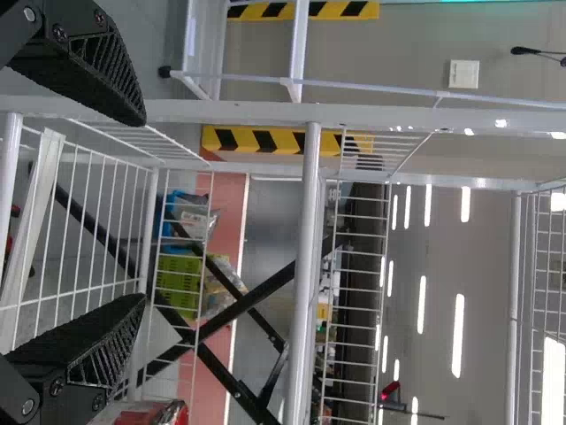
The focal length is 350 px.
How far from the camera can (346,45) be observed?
1588mm

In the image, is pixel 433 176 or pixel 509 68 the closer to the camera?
pixel 433 176

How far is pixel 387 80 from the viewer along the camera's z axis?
1.54 m

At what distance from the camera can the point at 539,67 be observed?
1429 mm

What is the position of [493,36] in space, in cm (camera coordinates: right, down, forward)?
(90.4, -74.0, 147.6)

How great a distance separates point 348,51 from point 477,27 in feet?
1.81

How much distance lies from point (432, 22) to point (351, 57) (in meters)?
0.38

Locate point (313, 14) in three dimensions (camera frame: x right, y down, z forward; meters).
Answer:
(0.148, -0.922, 1.636)

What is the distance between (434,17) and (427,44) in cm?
13.3

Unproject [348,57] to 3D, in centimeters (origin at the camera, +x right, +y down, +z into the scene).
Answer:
(30.0, -69.4, 158.0)

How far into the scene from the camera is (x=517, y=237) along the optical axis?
47.6 cm

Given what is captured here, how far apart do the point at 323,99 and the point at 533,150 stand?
89.6 centimetres

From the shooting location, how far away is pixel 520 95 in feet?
4.69

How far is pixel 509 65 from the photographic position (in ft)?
4.76

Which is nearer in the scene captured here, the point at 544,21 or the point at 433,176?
the point at 433,176

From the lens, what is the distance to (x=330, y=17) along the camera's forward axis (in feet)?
5.31

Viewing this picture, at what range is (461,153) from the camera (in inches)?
57.32

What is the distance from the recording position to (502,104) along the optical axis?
1431 millimetres

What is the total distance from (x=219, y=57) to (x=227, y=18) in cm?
22.2

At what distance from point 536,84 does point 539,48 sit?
15.8 cm
